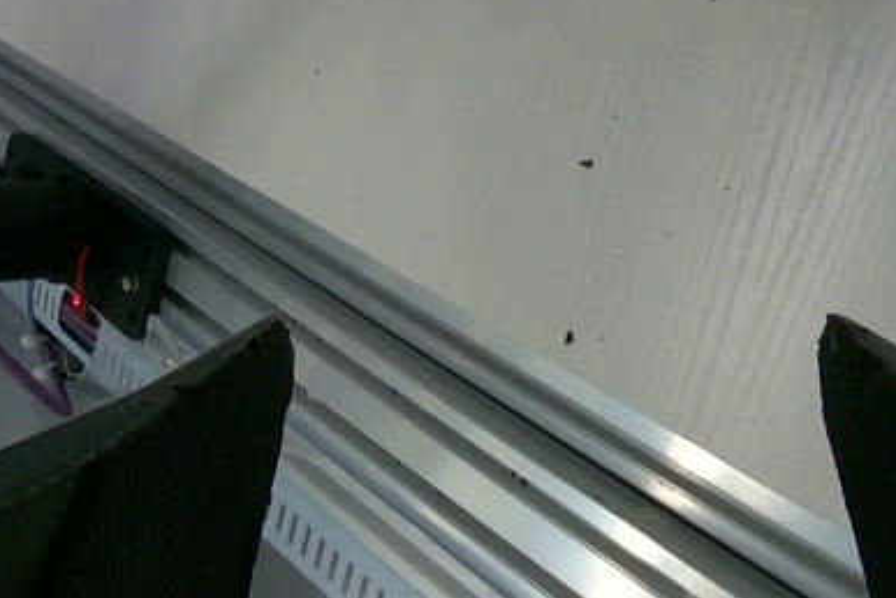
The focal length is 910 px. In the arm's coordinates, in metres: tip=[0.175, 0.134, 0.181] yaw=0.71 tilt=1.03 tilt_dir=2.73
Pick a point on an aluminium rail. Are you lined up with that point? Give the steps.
Aluminium rail: pixel (591, 589)
Going straight down, the gripper lands at: (871, 279)
Gap right in the picture: about -0.110 m
Gap up in the picture: about -0.125 m
Picture right, in the arm's axes = (cos(yaw), sin(yaw)) = (cos(0.71), sin(0.71)) = (0.758, 0.652)
Picture up, in the arm's axes = (-sin(yaw), cos(yaw)) = (-0.652, 0.758)
Move = gap right * picture right + gap up * picture up = -0.110 * (0.758, 0.652) + (-0.125) * (-0.652, 0.758) = (-0.002, -0.166) m
New position = tip + move = (0.175, 0.134) + (-0.002, -0.166) = (0.173, -0.032) m
Distance to move = sqrt((-0.002)^2 + (-0.166)^2) = 0.166 m
Lined up (within 0.02 m)? 0.166 >= 0.02, so no
